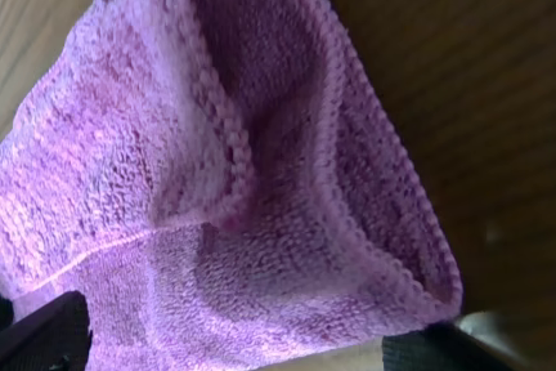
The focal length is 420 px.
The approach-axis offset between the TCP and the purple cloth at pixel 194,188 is 27 mm.
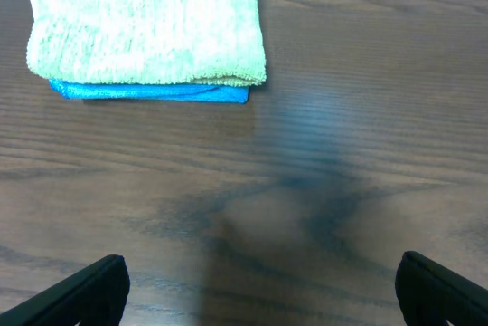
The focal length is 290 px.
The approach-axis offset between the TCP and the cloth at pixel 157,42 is 154 mm.
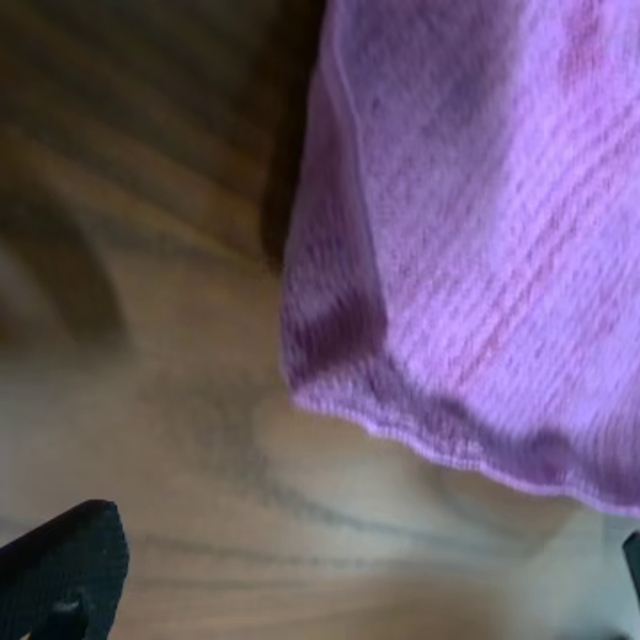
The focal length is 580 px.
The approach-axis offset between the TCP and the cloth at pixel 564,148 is 120 mm.
